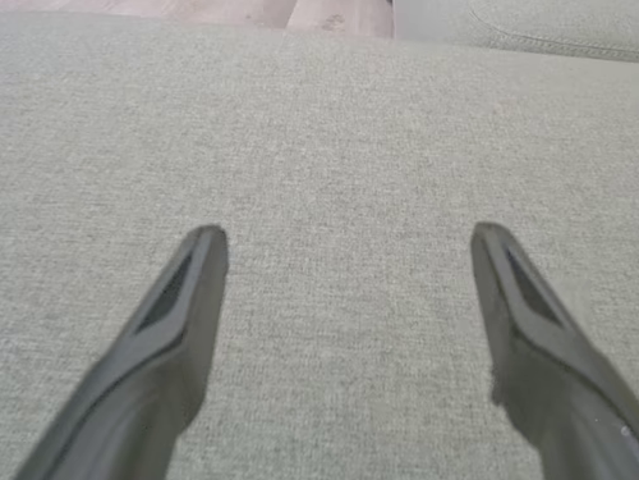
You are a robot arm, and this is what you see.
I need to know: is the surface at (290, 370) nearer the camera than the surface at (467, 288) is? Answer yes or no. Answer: yes
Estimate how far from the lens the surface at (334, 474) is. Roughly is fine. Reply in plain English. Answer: 7 inches from the camera.
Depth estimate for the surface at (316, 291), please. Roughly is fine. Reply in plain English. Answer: Its depth is about 9 inches.
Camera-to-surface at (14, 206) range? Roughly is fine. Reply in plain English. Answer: That's 10 inches.
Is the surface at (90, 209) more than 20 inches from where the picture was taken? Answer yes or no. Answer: no
